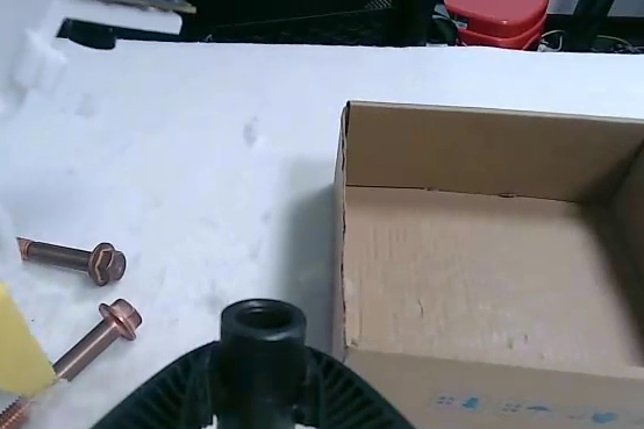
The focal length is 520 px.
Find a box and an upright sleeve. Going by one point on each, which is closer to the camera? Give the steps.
Box: at (448, 401), depth: about 17.5 cm
Upright sleeve: at (260, 406), depth: about 11.9 cm
Compare the depths: 11.9 < 17.5
Closer: upright sleeve
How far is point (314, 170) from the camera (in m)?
0.29
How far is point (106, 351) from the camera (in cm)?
21.6
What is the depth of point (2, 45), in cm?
14.5
